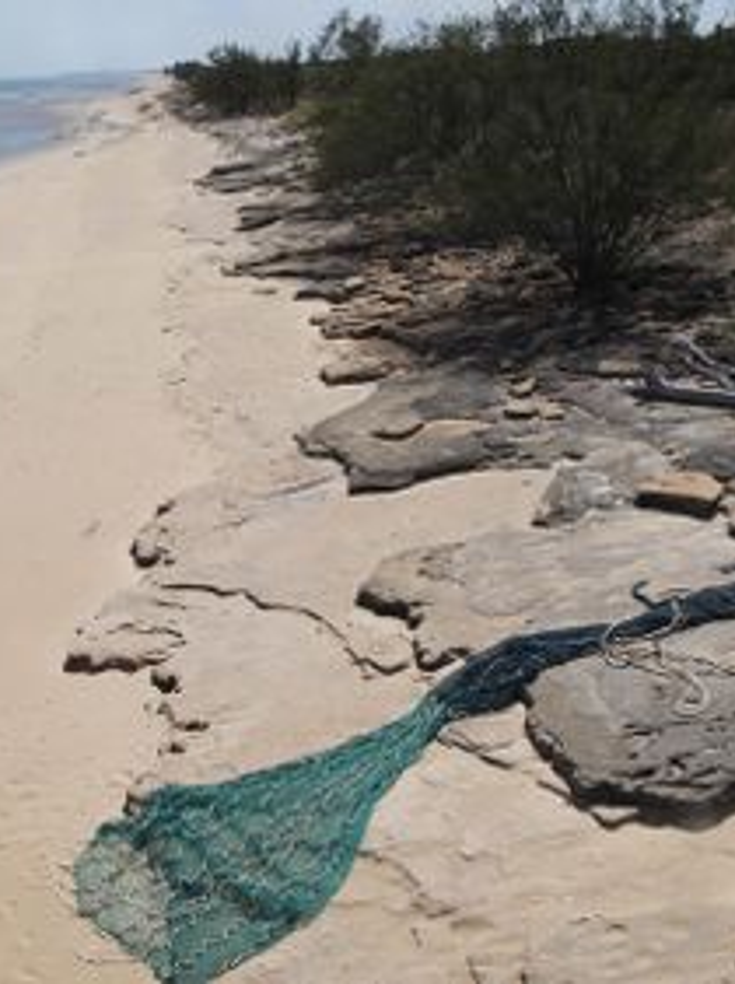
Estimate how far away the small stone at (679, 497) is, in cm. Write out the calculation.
Opposite edges: (639, 485), (722, 500)
True span ~ 36.1 cm
Span in pixels = sqrt((722 - 639)**2 + (500 - 485)**2) = 84 px
Focal length ~ 1490 px
Distance from the camera = focal length * true span / span in pixels = 1490 * 36.1 / 84 = 640.3 cm
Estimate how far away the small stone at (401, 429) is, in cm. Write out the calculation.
Opposite edges: (375, 437), (423, 419)
True span ~ 27.0 cm
Span in pixels = sqrt((423 - 375)**2 + (437 - 419)**2) = 51 px
Distance from the camera = focal length * true span / span in pixels = 1490 * 27.0 / 51 = 788.8 cm
